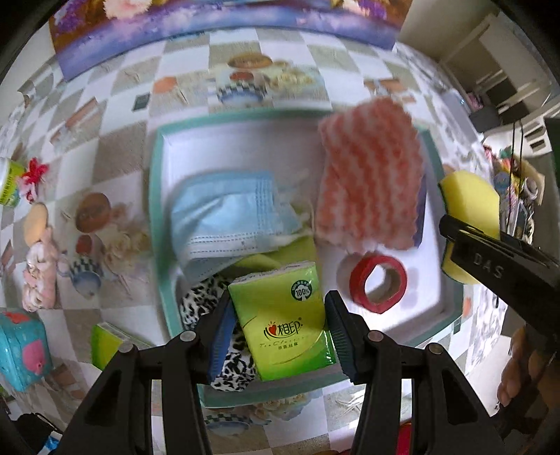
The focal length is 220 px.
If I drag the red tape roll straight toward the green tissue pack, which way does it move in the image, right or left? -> left
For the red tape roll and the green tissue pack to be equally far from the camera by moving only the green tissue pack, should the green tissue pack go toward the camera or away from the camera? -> away from the camera
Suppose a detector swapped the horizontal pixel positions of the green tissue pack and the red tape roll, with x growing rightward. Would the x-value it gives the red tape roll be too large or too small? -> too small
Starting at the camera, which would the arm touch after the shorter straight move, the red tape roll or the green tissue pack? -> the green tissue pack
